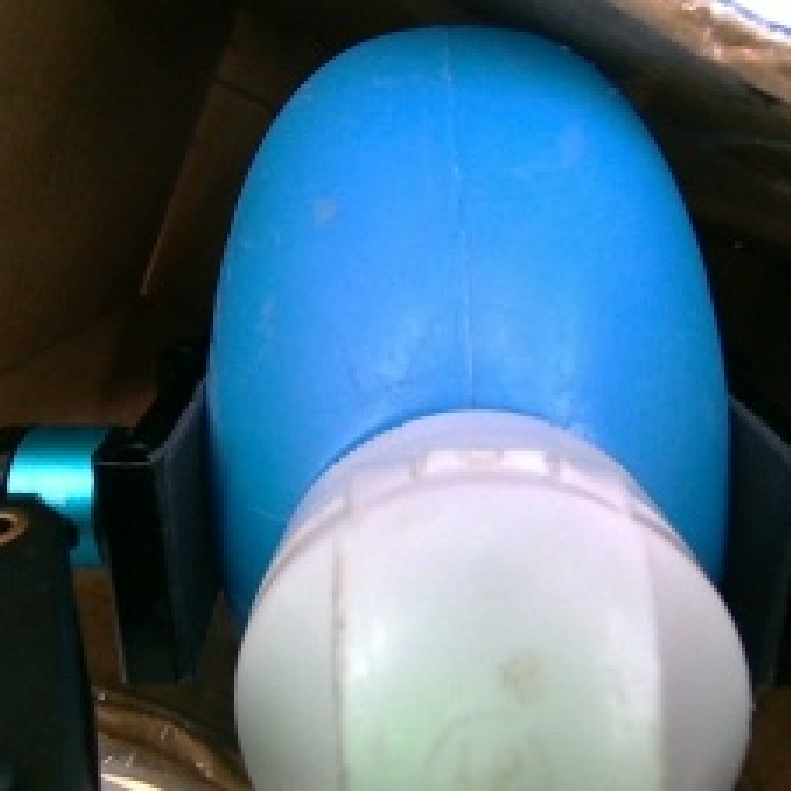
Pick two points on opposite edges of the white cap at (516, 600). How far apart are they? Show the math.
Physical size: about 3.5 cm
Edges: (256, 603), (718, 599)
Size in pixels = sqrt((718 - 256)^2 + (603 - 599)^2) = 462 px
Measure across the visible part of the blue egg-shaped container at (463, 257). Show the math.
Physical size: about 5.5 cm
Edges: (214, 334), (706, 290)
Size in pixels = sqrt((706 - 214)^2 + (334 - 290)^2) = 494 px
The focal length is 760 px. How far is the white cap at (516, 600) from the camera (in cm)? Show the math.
Distance = focal length * physical size / size in pixels = 760 * 3.5 / 462 = 5.8 cm
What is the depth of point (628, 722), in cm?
5.0
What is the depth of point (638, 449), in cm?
7.6
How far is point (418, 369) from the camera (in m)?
0.074
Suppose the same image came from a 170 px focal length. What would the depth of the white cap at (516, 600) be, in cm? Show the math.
Distance = focal length * physical size / size in pixels = 170 * 3.5 / 462 = 1.3 cm
